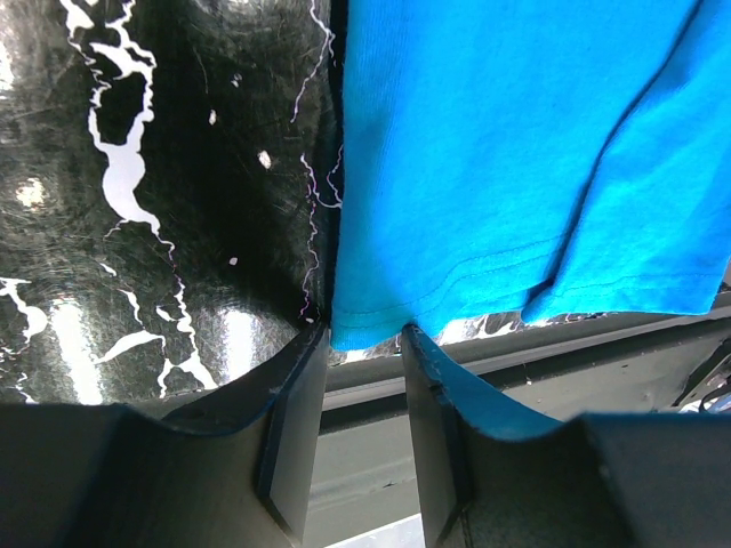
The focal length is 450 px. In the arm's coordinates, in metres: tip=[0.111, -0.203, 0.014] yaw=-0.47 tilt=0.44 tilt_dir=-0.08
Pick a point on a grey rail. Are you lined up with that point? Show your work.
Grey rail: at (548, 343)
Going straight down, the gripper lands at: (361, 335)
Gap right in the image ~ 0.110 m
Gap up in the image ~ -0.063 m
Image right, in the arm's axes = (cos(yaw), sin(yaw)) = (cos(-0.47), sin(-0.47)) = (0.892, -0.453)
Image up, in the arm's axes = (-sin(yaw), cos(yaw)) = (0.453, 0.892)
Move = gap right * image right + gap up * image up = 0.110 * (0.892, -0.453) + (-0.063) * (0.453, 0.892) = (0.070, -0.106) m
Goal = tip + move = (0.111, -0.203) + (0.070, -0.106) = (0.181, -0.309) m
Length of the move = sqrt(0.070**2 + (-0.106)**2) = 0.127 m
Lined up (within 0.02 m)? 0.127 >= 0.02, so no
